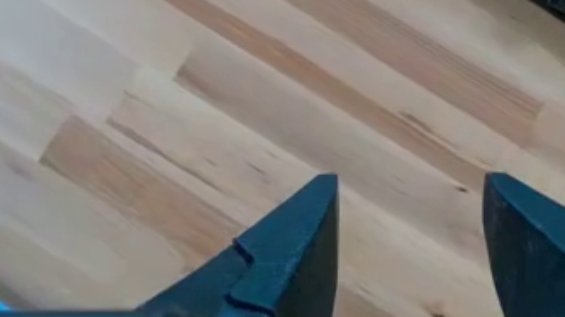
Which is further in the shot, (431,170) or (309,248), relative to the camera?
(431,170)

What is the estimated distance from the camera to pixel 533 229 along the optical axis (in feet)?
0.258

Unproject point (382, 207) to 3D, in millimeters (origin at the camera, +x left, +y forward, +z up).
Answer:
(-70, 383, -34)

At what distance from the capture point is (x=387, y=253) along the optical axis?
384 millimetres

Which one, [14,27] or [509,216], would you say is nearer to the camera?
[509,216]

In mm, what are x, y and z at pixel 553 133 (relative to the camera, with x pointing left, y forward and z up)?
(-197, 376, 17)

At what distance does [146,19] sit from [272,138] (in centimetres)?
11.8

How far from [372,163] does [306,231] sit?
12.15 inches

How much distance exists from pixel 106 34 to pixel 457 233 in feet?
0.909

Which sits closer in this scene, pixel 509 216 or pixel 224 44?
pixel 509 216

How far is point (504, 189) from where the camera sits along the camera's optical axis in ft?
0.310

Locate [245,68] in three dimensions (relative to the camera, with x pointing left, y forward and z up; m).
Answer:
(0.025, 0.384, 0.062)

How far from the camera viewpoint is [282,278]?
0.067 meters

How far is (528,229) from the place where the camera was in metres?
0.081

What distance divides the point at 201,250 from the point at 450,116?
0.636ft

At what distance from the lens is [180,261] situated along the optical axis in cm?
38.9

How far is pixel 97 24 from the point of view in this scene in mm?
386

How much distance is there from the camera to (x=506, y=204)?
0.089 m

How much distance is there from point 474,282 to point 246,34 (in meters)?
0.235

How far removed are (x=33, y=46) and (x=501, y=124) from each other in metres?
0.325

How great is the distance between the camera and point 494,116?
378mm
